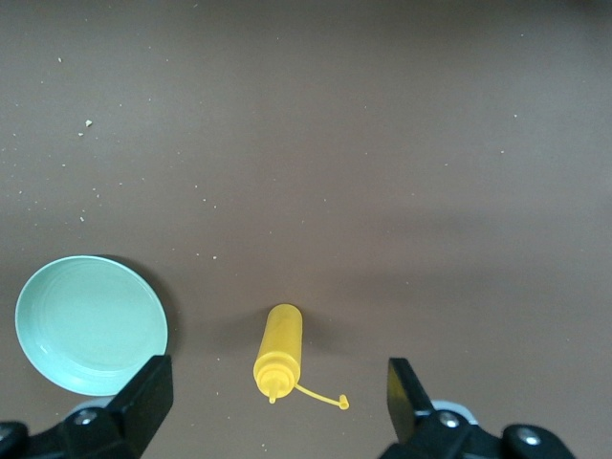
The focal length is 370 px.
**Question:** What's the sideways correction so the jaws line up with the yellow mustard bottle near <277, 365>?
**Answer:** Left 1.8cm.

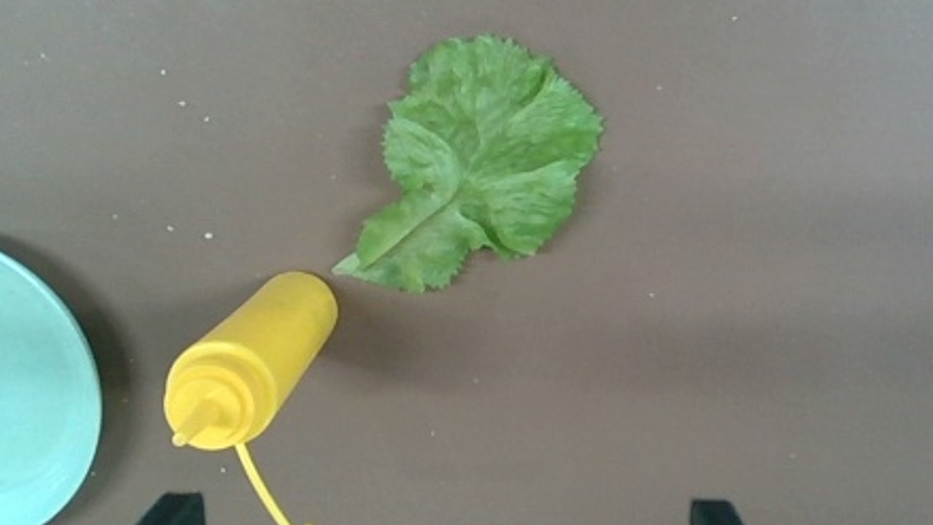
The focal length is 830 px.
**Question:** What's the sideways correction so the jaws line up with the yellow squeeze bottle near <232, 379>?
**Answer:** Left 10.2cm.

